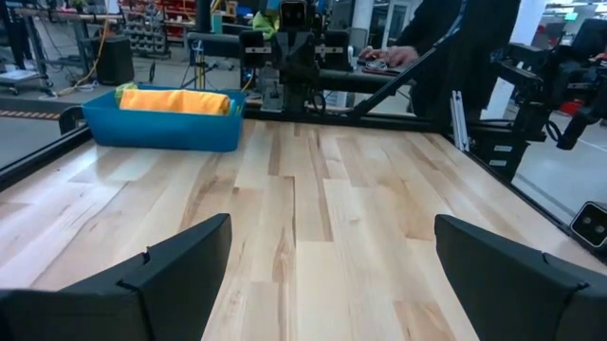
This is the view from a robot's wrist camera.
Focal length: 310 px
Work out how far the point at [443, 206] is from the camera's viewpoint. 43.6 centimeters.
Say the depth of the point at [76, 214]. 36.6 centimeters.
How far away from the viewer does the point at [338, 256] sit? 33.5 centimeters.
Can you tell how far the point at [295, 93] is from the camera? 69.2 centimeters.
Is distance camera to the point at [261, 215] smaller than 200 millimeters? No.
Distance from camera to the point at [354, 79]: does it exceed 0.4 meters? Yes.
